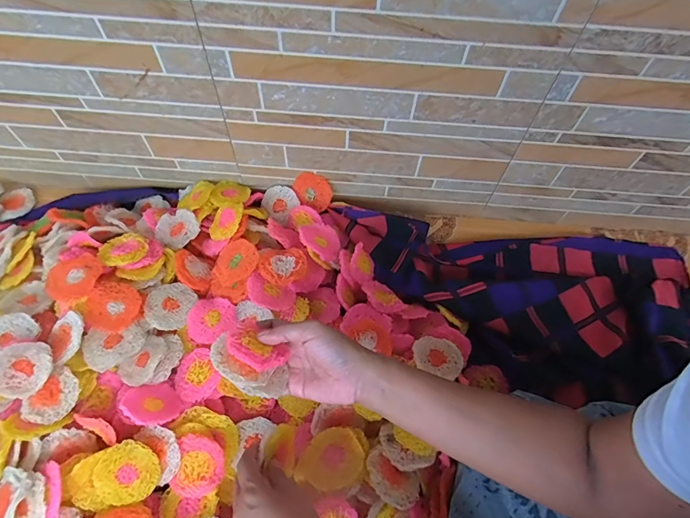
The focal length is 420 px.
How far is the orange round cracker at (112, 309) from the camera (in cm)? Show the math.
Edges: (83, 306), (142, 306)
Physical size ≈ 7.5 cm
Size in pixels = 142 - 83 = 59 px
Distance from the camera = focal length · physical size / size in pixels = 420 · 7.5 / 59 = 53.4 cm
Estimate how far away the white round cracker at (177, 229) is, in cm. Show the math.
Edges: (158, 240), (193, 213)
Physical size ≈ 6.6 cm
Size in pixels = √((193 - 158)² + (240 - 213)²) = 44 px
Distance from the camera = focal length · physical size / size in pixels = 420 · 6.6 / 44 = 63.0 cm
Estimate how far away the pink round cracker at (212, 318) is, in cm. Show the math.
Edges: (186, 320), (237, 320)
Physical size ≈ 6.8 cm
Size in pixels = 237 - 186 = 51 px
Distance from the camera = focal length · physical size / size in pixels = 420 · 6.8 / 51 = 56.0 cm
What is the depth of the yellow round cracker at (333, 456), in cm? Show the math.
Edges: (295, 467), (364, 467)
Physical size ≈ 7.8 cm
Size in pixels = 364 - 295 = 69 px
Distance from the camera = focal length · physical size / size in pixels = 420 · 7.8 / 69 = 47.5 cm
